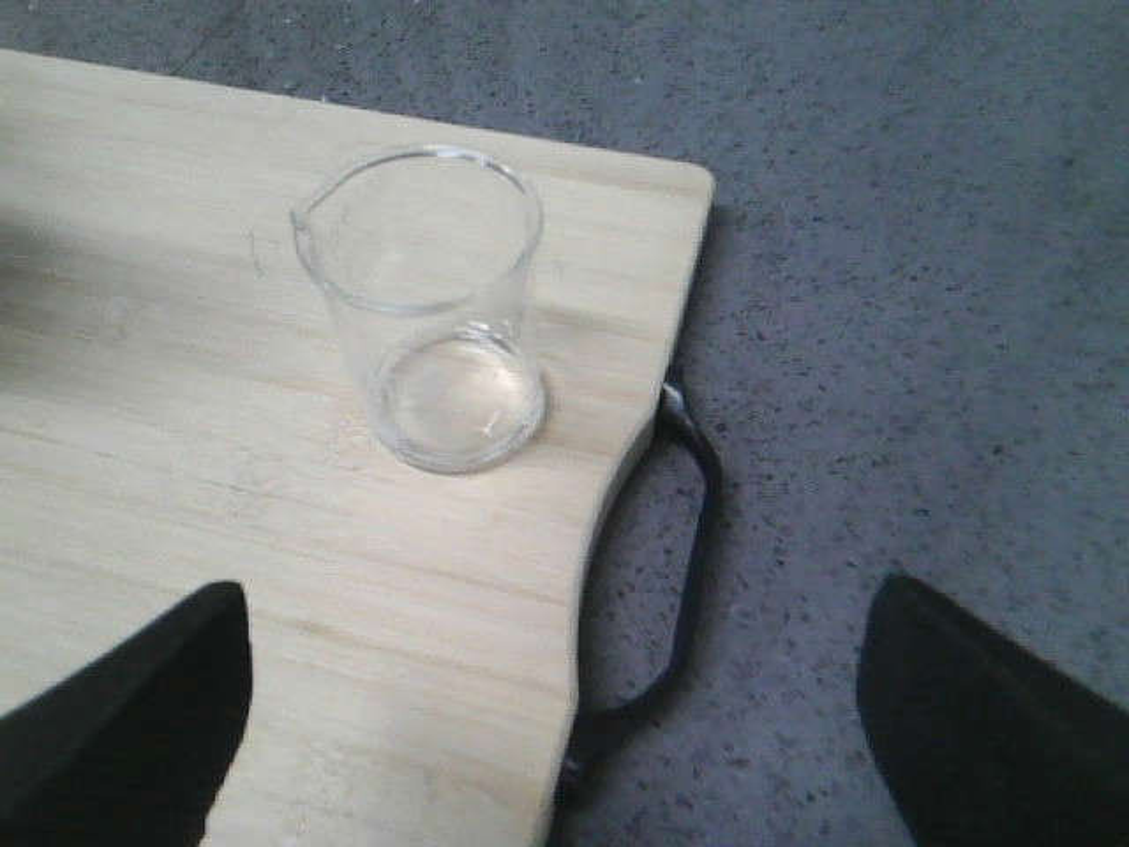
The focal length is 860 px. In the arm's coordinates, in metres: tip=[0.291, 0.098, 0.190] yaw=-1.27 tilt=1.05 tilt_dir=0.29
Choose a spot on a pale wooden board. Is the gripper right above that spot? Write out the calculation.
Pale wooden board: at (186, 445)
Where the gripper would land: (574, 785)
Offset right in the image ≈ -0.093 m
Offset up in the image ≈ 0.079 m
Image right, in the arm's axes = (cos(yaw), sin(yaw)) = (cos(-1.27), sin(-1.27)) = (0.296, -0.955)
Image up, in the arm's axes = (-sin(yaw), cos(yaw)) = (0.955, 0.296)
Move = offset right · image right + offset up · image up = -0.093 · (0.296, -0.955) + 0.079 · (0.955, 0.296) = (0.048, 0.112) m
Goal = tip + move = (0.291, 0.098) + (0.048, 0.112) = (0.339, 0.210) m
Distance to move = √(0.048² + 0.112²) = 0.122 m
Lined up (within 0.02 m)? 0.122 ≥ 0.02, so no
